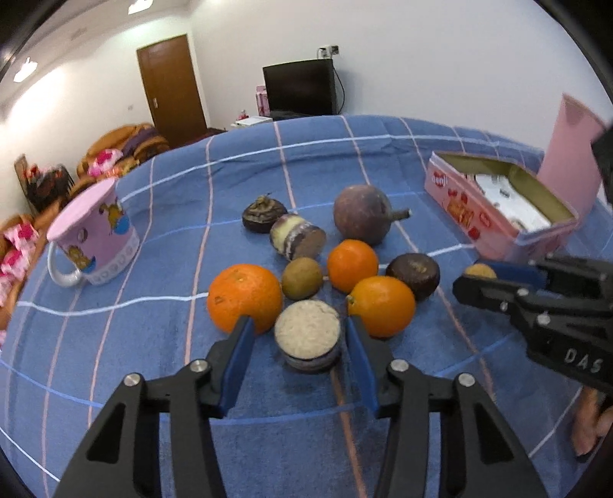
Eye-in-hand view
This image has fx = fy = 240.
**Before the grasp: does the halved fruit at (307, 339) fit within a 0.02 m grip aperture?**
no

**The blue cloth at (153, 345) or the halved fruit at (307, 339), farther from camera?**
blue cloth

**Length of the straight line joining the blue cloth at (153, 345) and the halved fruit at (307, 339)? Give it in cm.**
11.4

